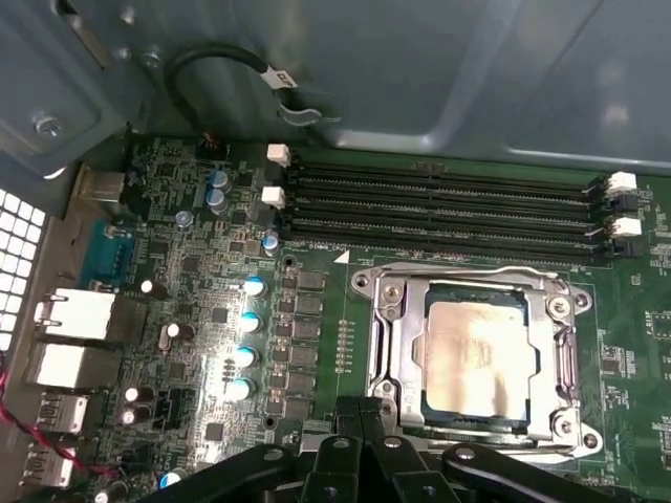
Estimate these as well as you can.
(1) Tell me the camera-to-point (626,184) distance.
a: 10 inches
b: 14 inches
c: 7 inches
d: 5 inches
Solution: c
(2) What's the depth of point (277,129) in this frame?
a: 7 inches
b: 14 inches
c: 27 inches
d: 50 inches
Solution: a
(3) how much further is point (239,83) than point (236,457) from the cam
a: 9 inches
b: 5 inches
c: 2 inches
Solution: c
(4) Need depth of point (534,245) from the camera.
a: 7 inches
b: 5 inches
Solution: a
